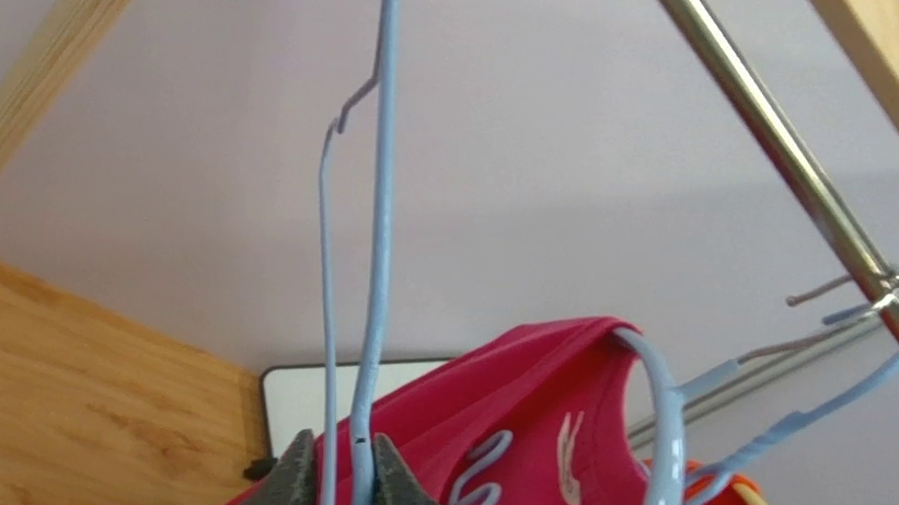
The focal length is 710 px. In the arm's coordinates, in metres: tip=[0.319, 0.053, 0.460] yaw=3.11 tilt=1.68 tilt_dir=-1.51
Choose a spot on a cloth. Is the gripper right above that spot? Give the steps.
Cloth: pixel (538, 385)
Spot straight below the gripper: below the picture
Offset right in the picture ≈ 0.157 m
Offset up in the picture ≈ 0.154 m
Picture right, in the arm's axes = (cos(yaw), sin(yaw)) = (cos(3.11), sin(3.11)) = (-1.000, 0.032)
Picture up, in the arm's axes = (-sin(yaw), cos(yaw)) = (-0.032, -1.000)
Move = offset right × picture right + offset up × picture up = 0.157 × (-1.000, 0.032) + 0.154 × (-0.032, -1.000) = (-0.162, -0.149) m
New position = tip + move = (0.319, 0.053) + (-0.162, -0.149) = (0.157, -0.096) m
Length of the move = √((-0.162)² + (-0.149)²) = 0.220 m
Lined up (within 0.02 m)? 0.220 ≥ 0.02, so no
